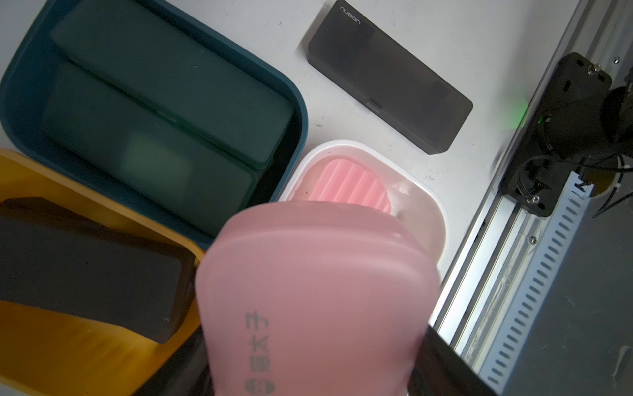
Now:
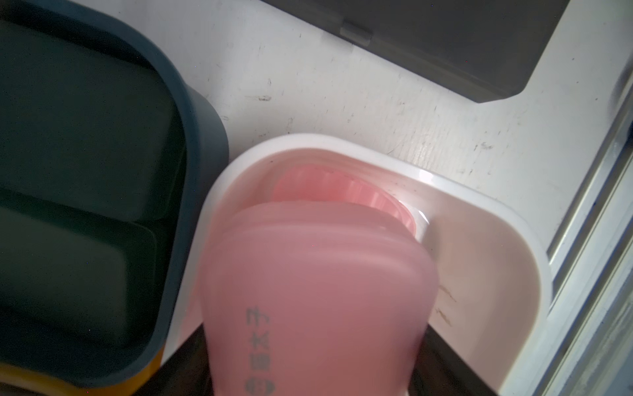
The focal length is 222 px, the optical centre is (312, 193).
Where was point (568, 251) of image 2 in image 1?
[471, 248]
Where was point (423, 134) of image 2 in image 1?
[399, 164]
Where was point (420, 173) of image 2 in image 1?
[399, 169]
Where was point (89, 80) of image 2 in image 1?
[256, 95]
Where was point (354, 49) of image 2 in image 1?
[370, 113]
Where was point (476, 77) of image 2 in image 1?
[427, 140]
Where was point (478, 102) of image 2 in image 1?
[428, 154]
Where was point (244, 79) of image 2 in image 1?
[310, 112]
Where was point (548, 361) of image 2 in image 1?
[459, 319]
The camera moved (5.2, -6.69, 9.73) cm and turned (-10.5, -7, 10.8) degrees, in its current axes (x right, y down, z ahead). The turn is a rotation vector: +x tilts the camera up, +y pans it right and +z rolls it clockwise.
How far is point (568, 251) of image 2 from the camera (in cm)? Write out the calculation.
Match in image 1: (471, 248)
Lens distortion: small
Corrected for the turn = (471, 248) rotated by (10.5, 7, -10.8) degrees = (517, 174)
Parallax in y = 174 - 251 = -77 px
Pixels from centre = 174 - 193 = -19 px
Depth = (focal length * move down - pixels from centre * move ahead) / parallax = (222 * (-6.69) - (-19) * 9.73) / (-77) = (-1485.18 - (-184.87)) / (-77) = -1300.31 / (-77) = 16.9 cm
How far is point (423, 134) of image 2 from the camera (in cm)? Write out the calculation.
Match in image 1: (399, 164)
Lens distortion: small
Corrected for the turn = (399, 164) rotated by (10.5, 7, -10.8) degrees = (425, 98)
Parallax in y = 98 - 134 = -36 px
Pixels from centre = 98 - 193 = -95 px
Depth = (focal length * move down - pixels from centre * move ahead) / parallax = (222 * (-6.69) - (-95) * 9.73) / (-36) = (-1485.18 - (-924.35)) / (-36) = -560.83 / (-36) = 15.6 cm
